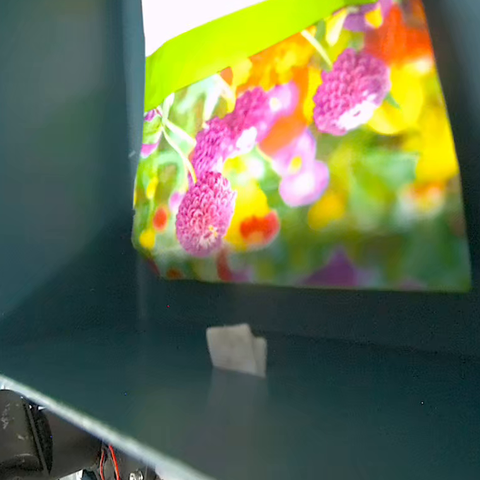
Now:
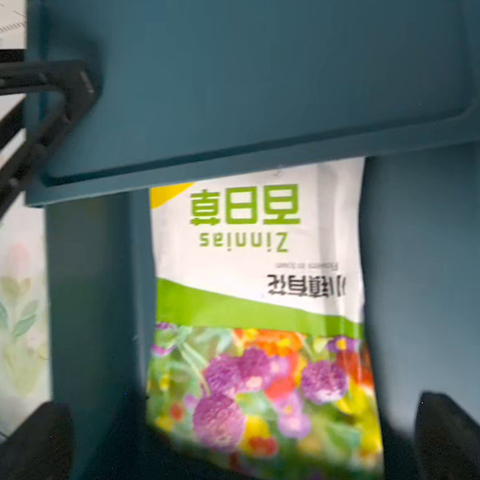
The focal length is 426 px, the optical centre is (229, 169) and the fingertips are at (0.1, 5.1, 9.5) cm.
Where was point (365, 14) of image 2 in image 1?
out of view
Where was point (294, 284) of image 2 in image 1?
out of view
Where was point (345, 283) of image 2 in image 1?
out of view
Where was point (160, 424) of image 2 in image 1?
[143, 241]
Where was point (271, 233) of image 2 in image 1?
out of view
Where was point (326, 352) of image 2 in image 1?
[346, 36]
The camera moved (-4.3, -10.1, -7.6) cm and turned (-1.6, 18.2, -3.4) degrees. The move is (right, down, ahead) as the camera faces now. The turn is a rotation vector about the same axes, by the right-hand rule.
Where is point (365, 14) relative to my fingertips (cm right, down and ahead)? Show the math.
Match in image 1: out of view, so can't triangulate
Depth by eye ≈ 13.0 cm
Right of the camera ≈ 4.1 cm
Down from the camera ≈ -4.4 cm
From the fingertips = (right, down, depth) - fingertips = (4.1, -4.4, 13.0) - (0.1, 5.1, 9.5) = (4.0, -9.5, 3.5) cm
Is that point where the fingertips would close? no
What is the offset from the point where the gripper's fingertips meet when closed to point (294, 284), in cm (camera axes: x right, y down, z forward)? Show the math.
Match in image 1: out of view, so can't triangulate
Depth by eye ≈ 18.4 cm
Right of the camera ≈ 2.8 cm
Down from the camera ≈ 4.6 cm
From the fingertips = (right, down, depth) - fingertips = (2.8, 4.6, 18.4) - (0.1, 5.1, 9.5) = (2.7, -0.5, 8.9) cm
Is that point where the fingertips would close? no
